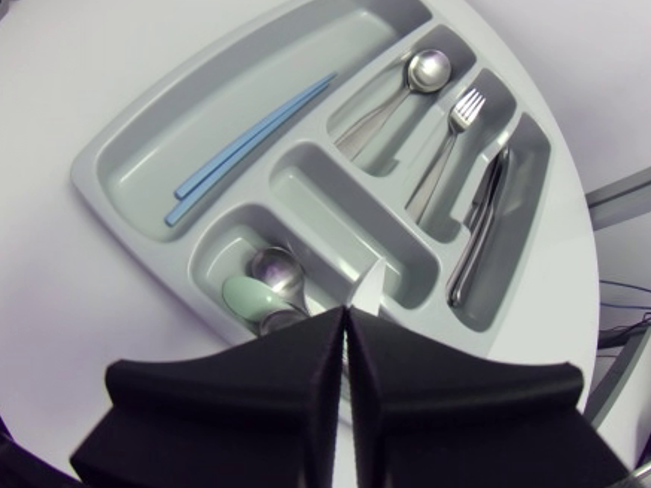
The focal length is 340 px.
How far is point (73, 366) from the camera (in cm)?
13.7
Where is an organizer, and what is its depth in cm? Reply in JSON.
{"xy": [312, 203], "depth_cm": 22.6}
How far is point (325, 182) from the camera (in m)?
0.218
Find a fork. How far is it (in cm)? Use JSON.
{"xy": [458, 116], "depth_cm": 33.0}
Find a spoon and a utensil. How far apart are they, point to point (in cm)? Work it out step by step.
Spoon: pixel (276, 267), depth ≈ 19.9 cm
Utensil: pixel (428, 66), depth ≈ 31.8 cm
Offset in the image plane ≈ 22.8 cm
Depth offset = 31.8 - 19.9 = 11.9 cm
Total distance = √(offset in the image plane² + depth offset²) = √(22.8² + 11.9²) = 25.7 cm
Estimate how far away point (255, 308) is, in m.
0.188
